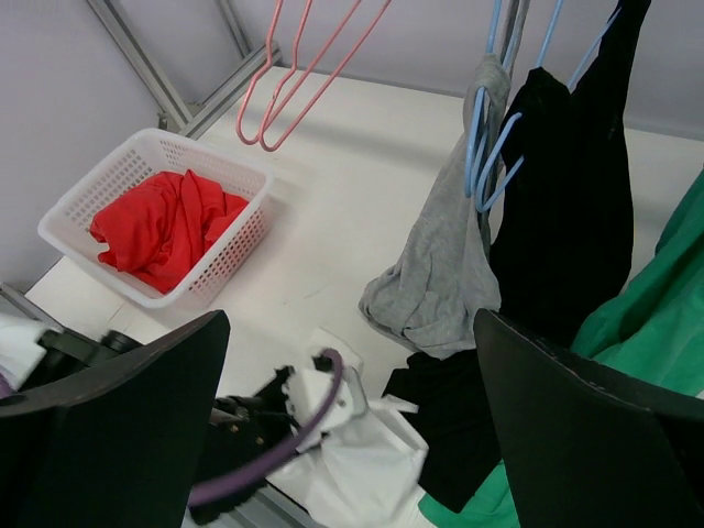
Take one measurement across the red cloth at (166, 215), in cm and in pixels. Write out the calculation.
Real size: about 19.9 cm
Endpoints: (118, 270), (200, 177)
Size in the image = sqrt((200 - 118)^2 + (270 - 177)^2) = 124 px
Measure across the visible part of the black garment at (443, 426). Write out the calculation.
Real size: about 16.5 cm
Endpoints: (426, 354), (463, 506)
Size in the image = sqrt((463 - 426)^2 + (506 - 354)^2) = 156 px
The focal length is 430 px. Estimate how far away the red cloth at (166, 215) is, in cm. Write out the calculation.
Distance = focal length * real size / size in the image = 430 * 19.9 / 124 = 69.0 cm
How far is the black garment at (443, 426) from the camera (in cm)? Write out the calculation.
Distance = focal length * real size / size in the image = 430 * 16.5 / 156 = 45.5 cm
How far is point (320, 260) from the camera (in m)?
0.661
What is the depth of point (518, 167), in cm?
29.0
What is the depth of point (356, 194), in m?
0.721
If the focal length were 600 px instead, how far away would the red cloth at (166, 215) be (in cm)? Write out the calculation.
Distance = focal length * real size / size in the image = 600 * 19.9 / 124 = 96.3 cm
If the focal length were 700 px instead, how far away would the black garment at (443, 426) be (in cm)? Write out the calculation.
Distance = focal length * real size / size in the image = 700 * 16.5 / 156 = 74.0 cm
